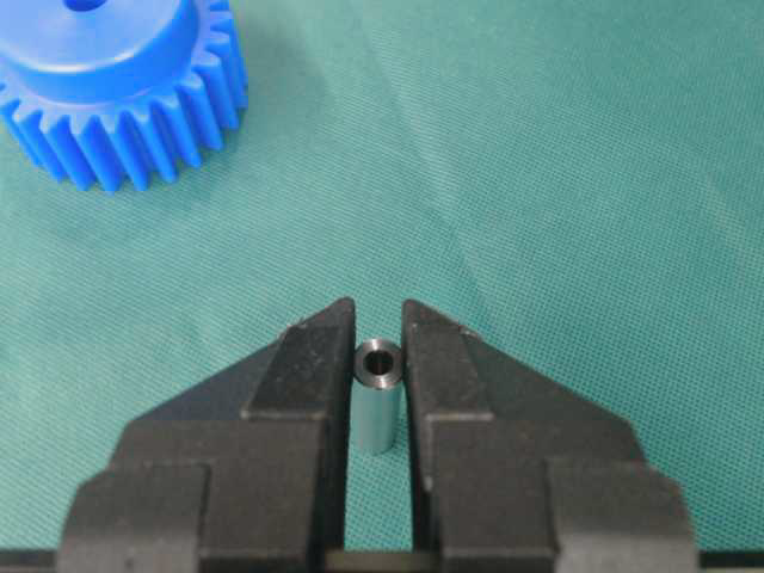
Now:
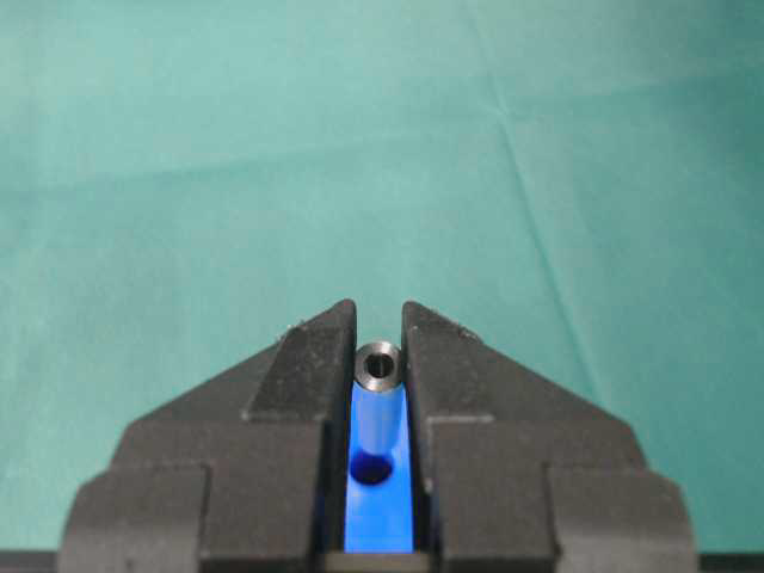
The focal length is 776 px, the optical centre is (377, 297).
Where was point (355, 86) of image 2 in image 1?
out of view
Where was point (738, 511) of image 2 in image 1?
[481, 59]
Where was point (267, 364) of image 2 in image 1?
on the gripper
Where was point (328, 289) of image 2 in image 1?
out of view
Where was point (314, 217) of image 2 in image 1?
out of view
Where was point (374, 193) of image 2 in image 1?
out of view
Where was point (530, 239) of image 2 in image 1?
out of view
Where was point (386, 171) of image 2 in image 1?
out of view
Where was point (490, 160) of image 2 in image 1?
out of view
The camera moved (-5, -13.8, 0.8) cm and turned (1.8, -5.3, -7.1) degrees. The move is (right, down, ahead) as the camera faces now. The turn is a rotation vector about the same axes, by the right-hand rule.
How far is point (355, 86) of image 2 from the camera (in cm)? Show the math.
Same point in image 1: out of view, so can't triangulate
Depth ≈ 36.7 cm
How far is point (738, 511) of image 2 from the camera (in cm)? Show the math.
Same point in image 1: (481, 59)
Lens distortion: small
Corrected for the turn = (481, 59) rotated by (-1.8, 5.3, 7.1) degrees = (581, 100)
Shift in y = 100 - 511 = -411 px
Pixels from centre = 100 - 297 = -197 px
Depth = (focal length · move down - pixels from centre · move ahead) / shift = (776 · (-13.8) - (-197) · 0.8) / (-411) = (-10708.8 - (-157.6)) / (-411) = -10551.2 / (-411) = 25.7 cm
